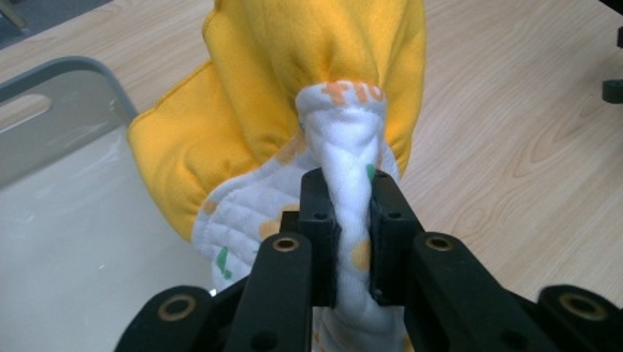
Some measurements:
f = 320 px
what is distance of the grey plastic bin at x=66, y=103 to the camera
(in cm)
Approximately 27 cm.

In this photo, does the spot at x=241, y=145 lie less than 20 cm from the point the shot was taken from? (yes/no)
Yes.

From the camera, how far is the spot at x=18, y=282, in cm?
Approximately 27 cm.

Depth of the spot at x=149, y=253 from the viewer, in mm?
Approximately 279 mm.

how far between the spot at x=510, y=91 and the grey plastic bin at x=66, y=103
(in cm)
Approximately 44 cm.

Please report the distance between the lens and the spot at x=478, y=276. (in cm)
Approximately 6 cm.

